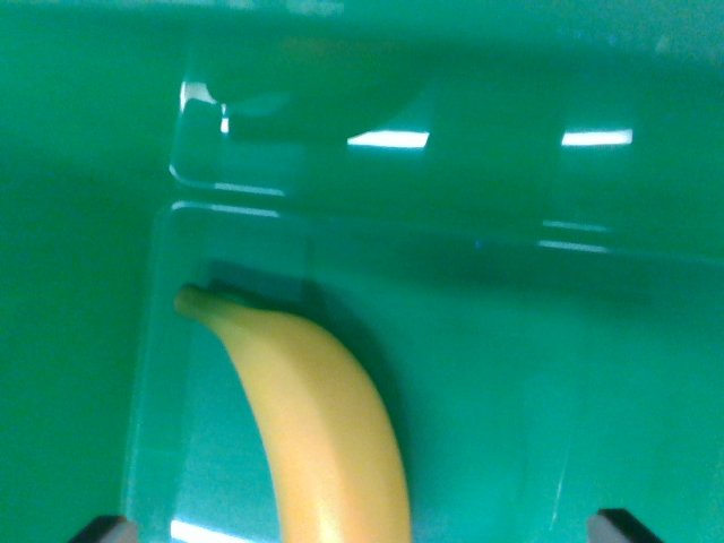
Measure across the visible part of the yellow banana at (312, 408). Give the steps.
Real span ≈ 3.6 cm
Edges: (259, 432), (371, 382)
Span in the image = sqrt((371 - 259)^2 + (432 - 382)^2) = 123 px
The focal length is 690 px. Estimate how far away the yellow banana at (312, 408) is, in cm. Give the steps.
Depth = focal length * real span / span in the image = 690 * 3.6 / 123 = 20.2 cm
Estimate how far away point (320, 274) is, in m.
0.22
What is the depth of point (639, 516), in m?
0.22
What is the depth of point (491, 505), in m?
0.22
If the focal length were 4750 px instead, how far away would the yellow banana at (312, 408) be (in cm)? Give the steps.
Depth = focal length * real span / span in the image = 4750 * 3.6 / 123 = 139.0 cm
